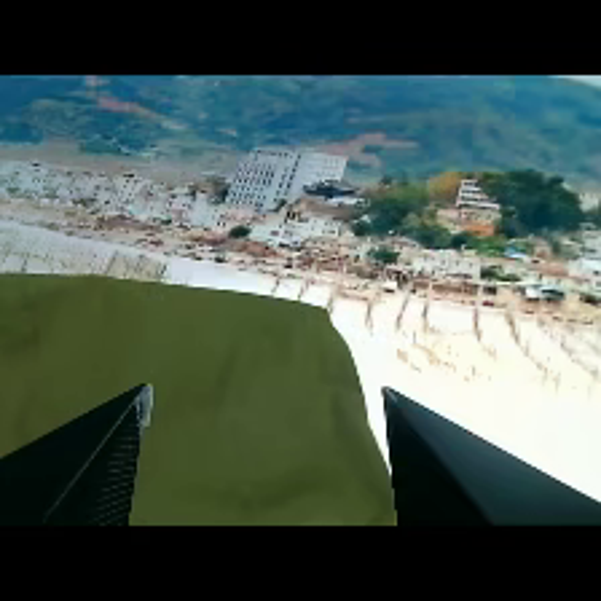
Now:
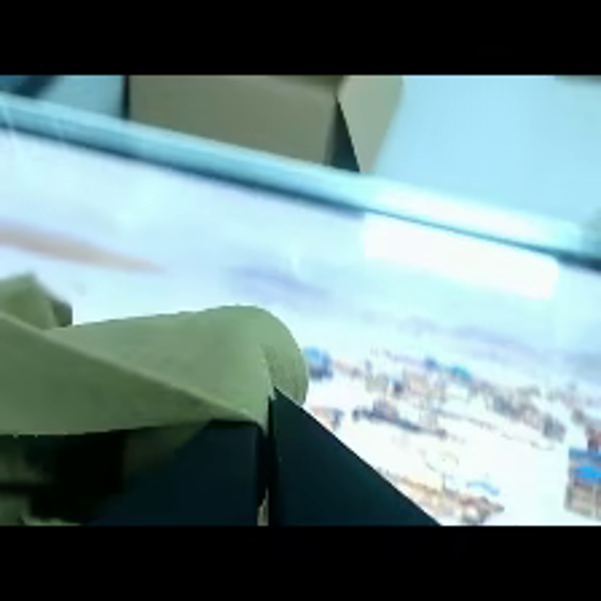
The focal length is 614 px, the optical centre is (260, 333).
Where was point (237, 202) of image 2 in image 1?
out of view
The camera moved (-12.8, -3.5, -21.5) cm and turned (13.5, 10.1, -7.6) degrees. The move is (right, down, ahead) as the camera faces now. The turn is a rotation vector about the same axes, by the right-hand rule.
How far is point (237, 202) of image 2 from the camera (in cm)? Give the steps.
Same point in image 1: out of view, so can't triangulate
Depth ≈ 108.3 cm
